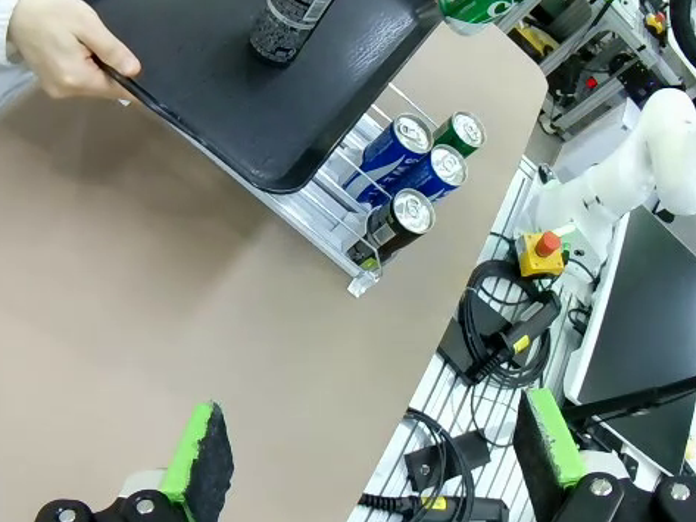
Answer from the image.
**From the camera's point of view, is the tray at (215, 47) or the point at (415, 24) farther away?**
the point at (415, 24)

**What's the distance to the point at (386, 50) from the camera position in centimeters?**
57.8 cm

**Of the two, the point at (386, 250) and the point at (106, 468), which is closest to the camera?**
the point at (106, 468)

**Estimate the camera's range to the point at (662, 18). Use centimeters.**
196.6 cm

